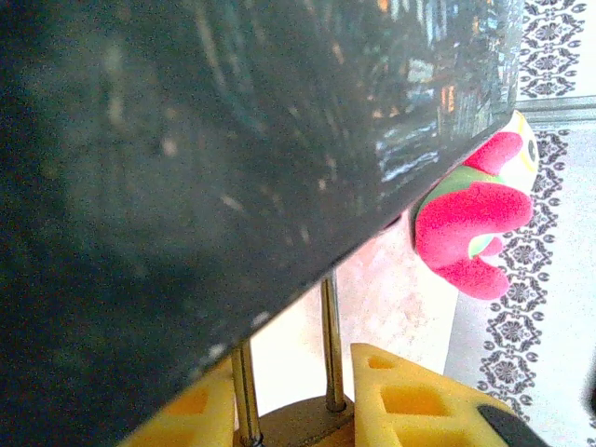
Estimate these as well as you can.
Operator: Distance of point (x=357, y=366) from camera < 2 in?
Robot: No.
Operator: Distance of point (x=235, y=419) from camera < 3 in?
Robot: Yes.
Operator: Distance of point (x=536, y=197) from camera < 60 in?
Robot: Yes.
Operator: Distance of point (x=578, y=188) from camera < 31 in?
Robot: Yes.
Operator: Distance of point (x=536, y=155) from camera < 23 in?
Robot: Yes.
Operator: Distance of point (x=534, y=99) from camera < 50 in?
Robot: Yes.
